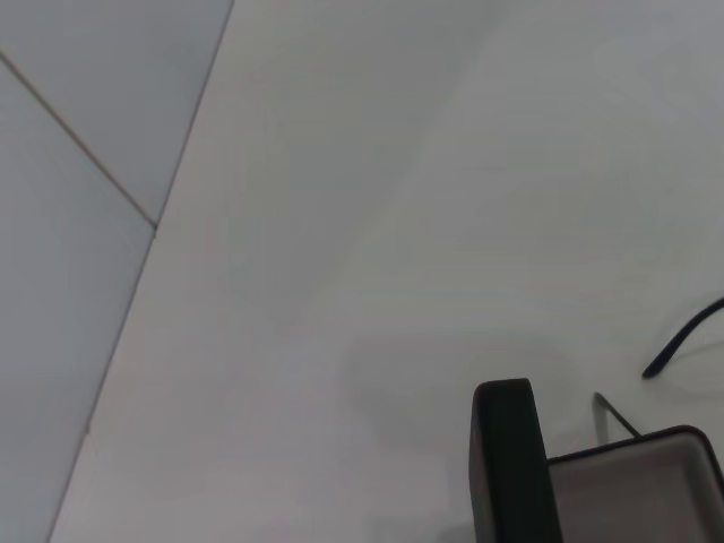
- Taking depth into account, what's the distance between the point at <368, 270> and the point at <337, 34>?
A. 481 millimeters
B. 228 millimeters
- B
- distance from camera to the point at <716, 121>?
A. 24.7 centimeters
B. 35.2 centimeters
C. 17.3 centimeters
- B
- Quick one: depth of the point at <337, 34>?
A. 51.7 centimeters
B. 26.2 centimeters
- A
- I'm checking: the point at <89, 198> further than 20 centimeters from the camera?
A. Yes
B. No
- A
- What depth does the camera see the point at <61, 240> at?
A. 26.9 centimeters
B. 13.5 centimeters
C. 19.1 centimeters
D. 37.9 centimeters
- D
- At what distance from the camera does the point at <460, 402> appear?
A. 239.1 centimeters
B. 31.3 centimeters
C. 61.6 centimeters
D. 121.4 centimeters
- B
